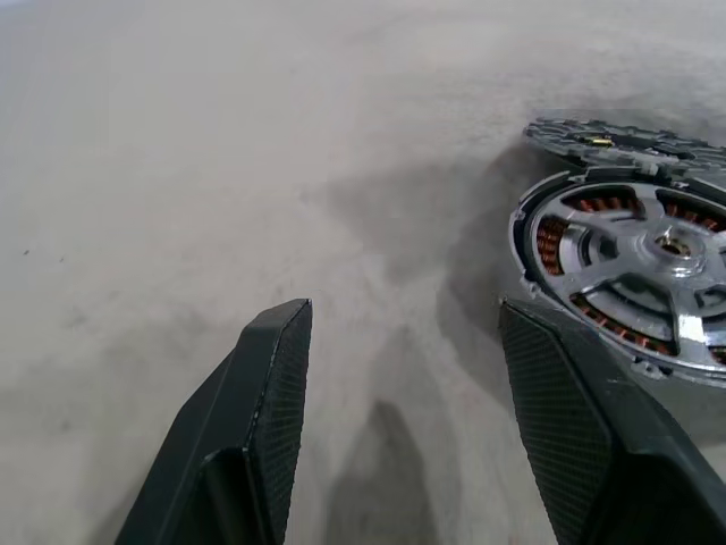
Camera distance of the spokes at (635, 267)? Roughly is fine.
0.13 meters
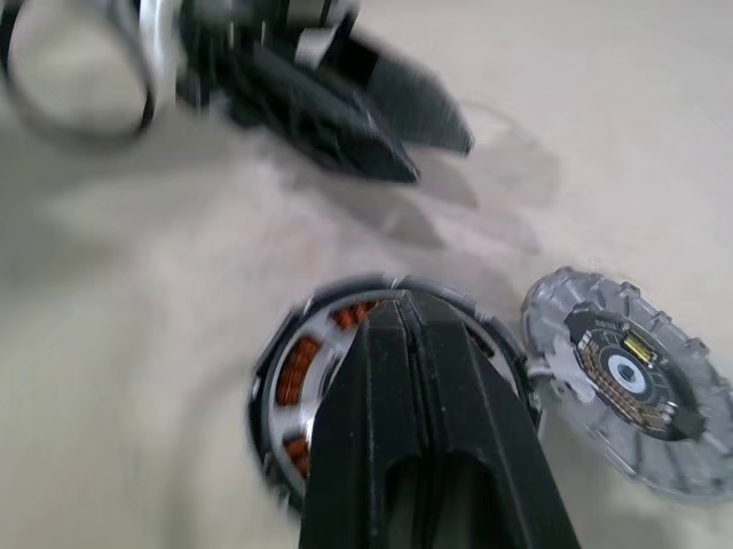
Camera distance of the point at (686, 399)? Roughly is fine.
0.13 meters
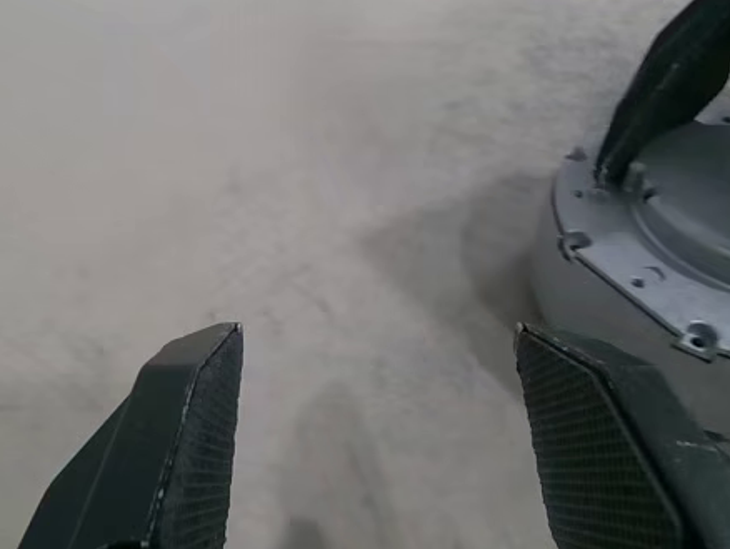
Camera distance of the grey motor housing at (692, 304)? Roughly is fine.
0.15 meters
